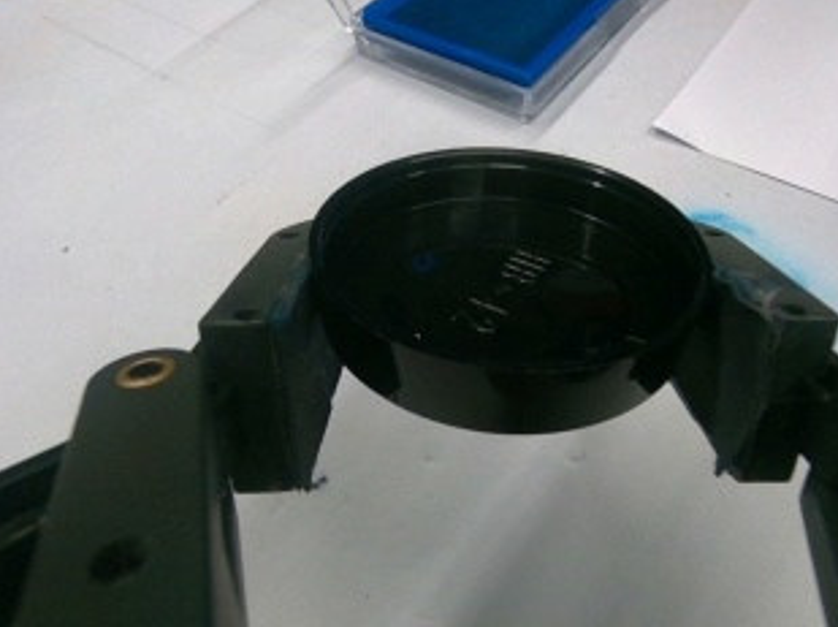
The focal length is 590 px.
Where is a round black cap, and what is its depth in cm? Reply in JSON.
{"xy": [511, 294], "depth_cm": 9.6}
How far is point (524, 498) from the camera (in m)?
0.14
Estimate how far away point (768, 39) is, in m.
0.23
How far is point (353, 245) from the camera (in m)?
0.10
